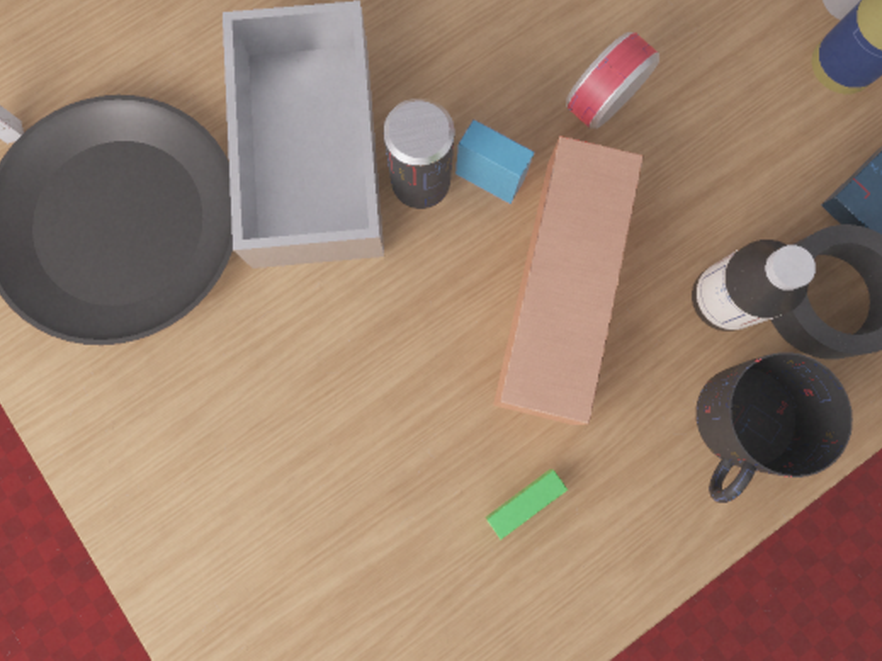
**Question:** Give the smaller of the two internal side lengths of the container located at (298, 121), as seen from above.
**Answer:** 10 cm

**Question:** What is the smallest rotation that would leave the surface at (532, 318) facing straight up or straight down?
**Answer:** 0°

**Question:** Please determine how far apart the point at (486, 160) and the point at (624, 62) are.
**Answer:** 14 cm

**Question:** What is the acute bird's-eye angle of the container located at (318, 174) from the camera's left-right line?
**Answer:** 85°

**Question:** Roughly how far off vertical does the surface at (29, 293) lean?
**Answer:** 60°

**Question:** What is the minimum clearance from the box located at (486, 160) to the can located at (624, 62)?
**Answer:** 6 cm

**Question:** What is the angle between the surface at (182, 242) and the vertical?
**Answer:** 90°

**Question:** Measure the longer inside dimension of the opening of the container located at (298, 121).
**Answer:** 19 cm

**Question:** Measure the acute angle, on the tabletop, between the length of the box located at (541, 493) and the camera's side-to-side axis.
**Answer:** 35°

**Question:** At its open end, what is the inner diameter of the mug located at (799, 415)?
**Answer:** 9 cm

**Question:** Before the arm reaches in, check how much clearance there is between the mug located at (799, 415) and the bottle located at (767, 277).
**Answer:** 3 cm

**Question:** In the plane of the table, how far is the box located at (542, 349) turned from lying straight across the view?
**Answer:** 76°

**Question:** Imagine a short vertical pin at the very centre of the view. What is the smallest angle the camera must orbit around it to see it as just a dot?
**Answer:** 7°

